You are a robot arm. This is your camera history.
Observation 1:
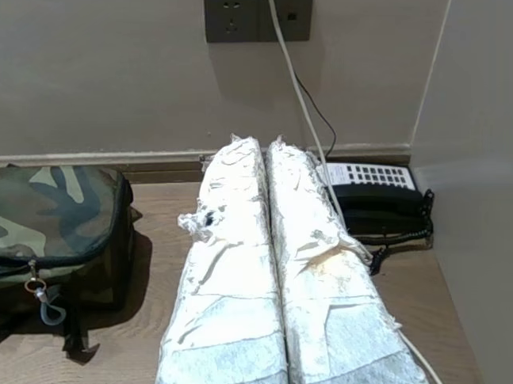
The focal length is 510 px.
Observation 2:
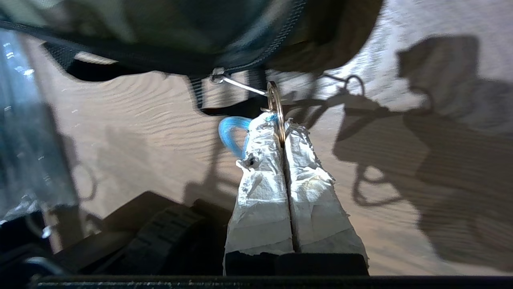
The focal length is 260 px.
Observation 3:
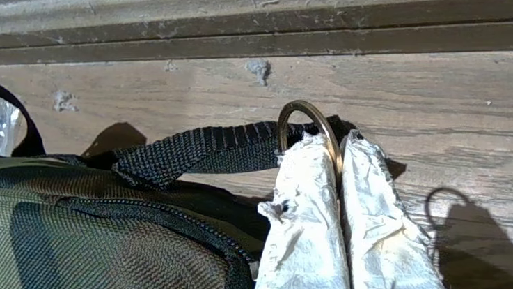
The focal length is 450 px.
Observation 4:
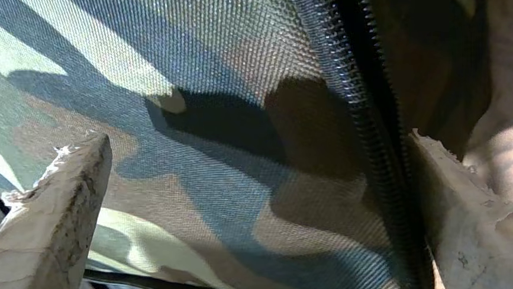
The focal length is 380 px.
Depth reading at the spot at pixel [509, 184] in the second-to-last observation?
23.3 centimetres
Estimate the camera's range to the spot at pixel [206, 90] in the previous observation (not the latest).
35.4 centimetres
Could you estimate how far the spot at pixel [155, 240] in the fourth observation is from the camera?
19.8 centimetres
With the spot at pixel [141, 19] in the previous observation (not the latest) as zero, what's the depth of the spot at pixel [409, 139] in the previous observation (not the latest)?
-6.0 centimetres
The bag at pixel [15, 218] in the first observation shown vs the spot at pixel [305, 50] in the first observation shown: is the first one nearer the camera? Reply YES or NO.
YES
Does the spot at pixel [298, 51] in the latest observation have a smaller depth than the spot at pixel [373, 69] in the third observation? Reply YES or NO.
YES
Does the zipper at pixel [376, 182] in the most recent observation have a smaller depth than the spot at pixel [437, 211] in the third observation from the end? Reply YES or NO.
YES
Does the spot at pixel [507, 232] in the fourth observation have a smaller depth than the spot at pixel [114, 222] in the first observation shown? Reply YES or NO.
YES
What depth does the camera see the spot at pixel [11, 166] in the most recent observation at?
21.7 centimetres
